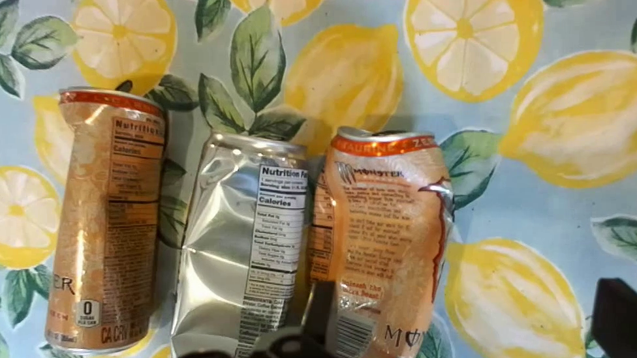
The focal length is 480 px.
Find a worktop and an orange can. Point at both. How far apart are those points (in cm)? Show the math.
Worktop: at (565, 209), depth ≈ 26.9 cm
Orange can: at (104, 222), depth ≈ 27.4 cm
Offset in the image plane ≈ 26.1 cm
Depth offset = 27.4 - 26.9 = 0.5 cm
Straight-line distance = sqrt(offset in the image plane^2 + depth offset^2) = sqrt(26.1^2 + 0.5^2) = 26.1 cm
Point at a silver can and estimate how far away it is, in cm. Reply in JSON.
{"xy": [217, 247], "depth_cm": 26.3}
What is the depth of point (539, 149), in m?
0.268
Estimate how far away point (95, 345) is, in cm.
28.4
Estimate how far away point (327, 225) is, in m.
0.283
